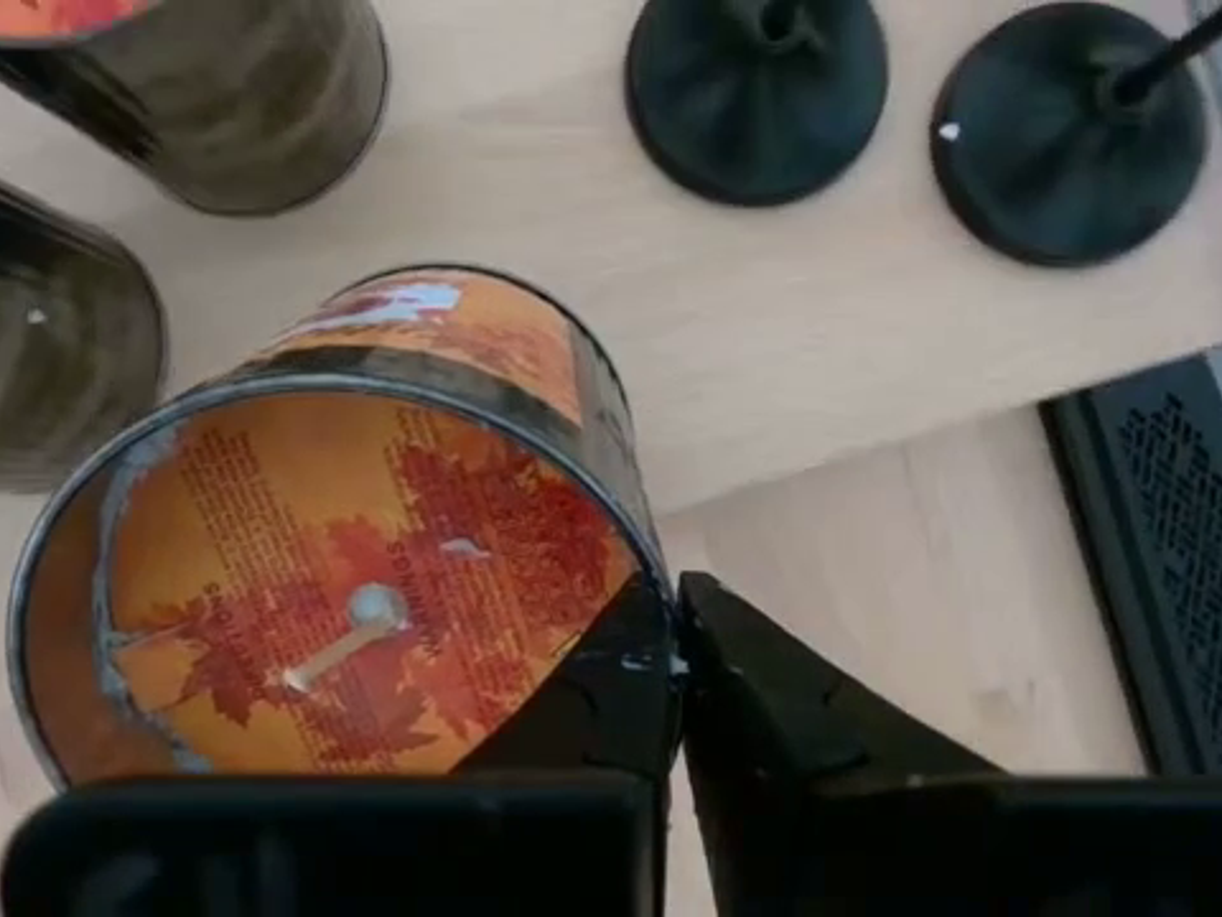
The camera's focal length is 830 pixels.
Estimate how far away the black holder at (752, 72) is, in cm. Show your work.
Actual span: about 6.6 cm
Opposite edges: (627, 103), (882, 103)
Span in pixels = 882 - 627 = 255 px
Distance = focal length * actual span / span in pixels = 830 * 6.6 / 255 = 21.5 cm
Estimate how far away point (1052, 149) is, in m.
0.206
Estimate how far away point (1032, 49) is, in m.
0.212
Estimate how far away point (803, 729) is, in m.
0.065
